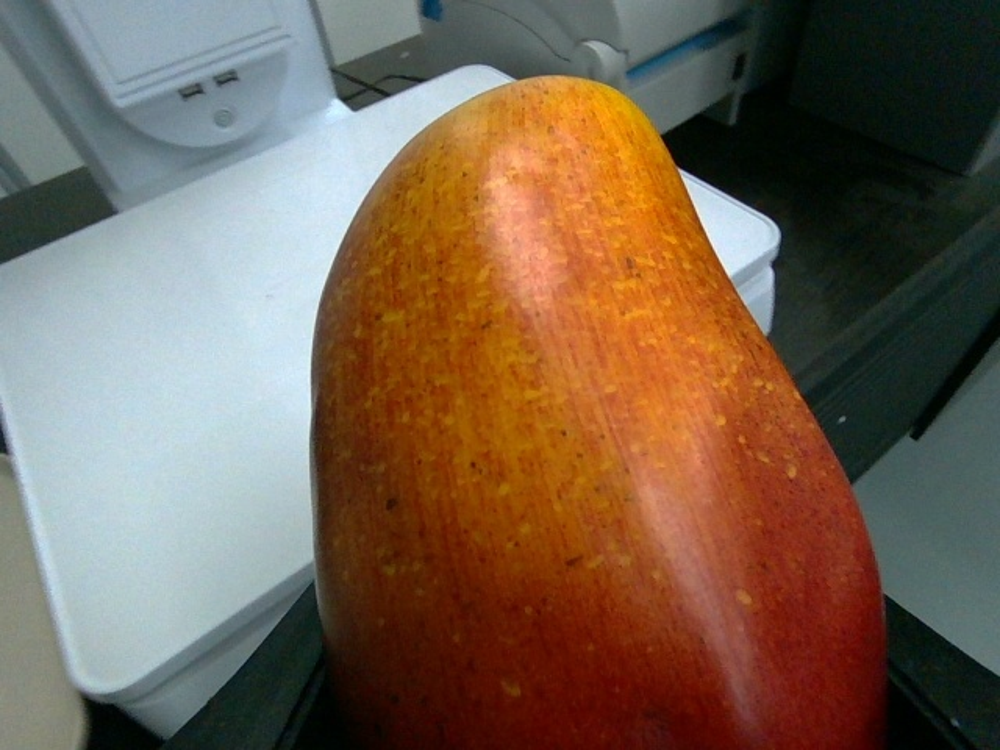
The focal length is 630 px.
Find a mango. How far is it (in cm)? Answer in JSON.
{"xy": [578, 453], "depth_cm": 5.9}
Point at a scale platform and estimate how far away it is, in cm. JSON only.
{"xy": [158, 392], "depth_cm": 27.9}
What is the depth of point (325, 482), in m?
0.069
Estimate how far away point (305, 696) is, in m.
0.067
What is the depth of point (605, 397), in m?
0.061
